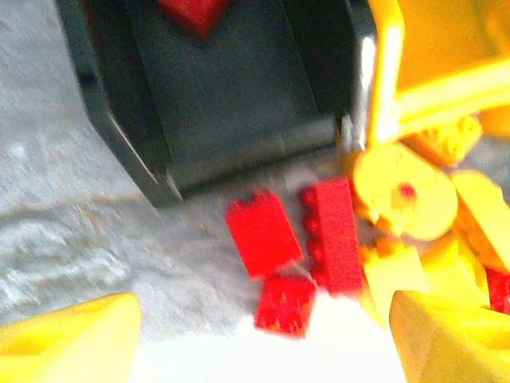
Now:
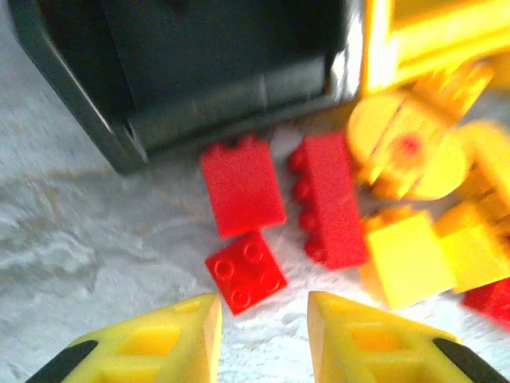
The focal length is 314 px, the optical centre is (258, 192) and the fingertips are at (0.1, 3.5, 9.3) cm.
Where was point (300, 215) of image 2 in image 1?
[308, 244]
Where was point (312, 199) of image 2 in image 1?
[319, 234]
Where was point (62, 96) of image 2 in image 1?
[115, 152]
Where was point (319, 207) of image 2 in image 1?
[324, 241]
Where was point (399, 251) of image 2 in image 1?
[391, 281]
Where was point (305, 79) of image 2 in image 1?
[318, 134]
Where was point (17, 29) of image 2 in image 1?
[88, 108]
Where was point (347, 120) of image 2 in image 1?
[353, 168]
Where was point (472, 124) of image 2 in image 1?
[461, 174]
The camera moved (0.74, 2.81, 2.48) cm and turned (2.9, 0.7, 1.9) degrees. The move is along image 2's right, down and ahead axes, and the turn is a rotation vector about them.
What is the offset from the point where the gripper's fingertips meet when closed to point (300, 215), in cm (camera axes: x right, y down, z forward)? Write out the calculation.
Same point in image 1: (308, 244)
Lens distortion: small
With the camera's turn undone = (308, 244) rotated by (-2.9, -0.7, -1.9) degrees = (307, 259)
Disparity in y = 259 - 215 = 44 px
Pixels from centre = 259 - 192 = 67 px
Depth = (focal length × move down - pixels from centre × move ahead) / disparity = (314 × 2.81 - 67 × 2.48) / 44 = (882.34 - 166.16) / 44 = 716.18 / 44 = 16.3 cm
Right of the camera = (x - centre x) × depth / focal length = (300 - 258) × 16.3 / 314 = 2.2 cm
Down from the camera = (y - centre y) × depth / focal length = (215 - 192) × 16.3 / 314 = 1.2 cm
From the fingertips = (right, down, depth) - fingertips = (2.2, 1.2, 16.3) - (0.1, 3.5, 9.3) = (2.1, -2.3, 7.0) cm
Would closing now pinch that exact spot? no
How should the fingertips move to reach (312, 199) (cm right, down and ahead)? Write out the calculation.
Same point in image 1: (319, 234)
Lens distortion: small
With the camera's turn undone = (319, 234) rotated by (-2.9, -0.7, -1.9) degrees = (317, 248)
Disparity in y = 248 - 199 = 49 px
Pixels from centre = 248 - 192 = 56 px
Depth = (focal length × move down - pixels from centre × move ahead) / disparity = (314 × 2.81 - 56 × 2.48) / 49 = (882.34 - 138.88) / 49 = 743.46 / 49 = 15.2 cm
Right of the camera = (x - centre x) × depth / focal length = (312 - 258) × 15.2 / 314 = 2.6 cm
Down from the camera = (y - centre y) × depth / focal length = (199 - 192) × 15.2 / 314 = 0.3 cm
From the fingertips = (right, down, depth) - fingertips = (2.6, 0.3, 15.2) - (0.1, 3.5, 9.3) = (2.5, -3.2, 5.9) cm
Would closing now pinch that exact spot? no
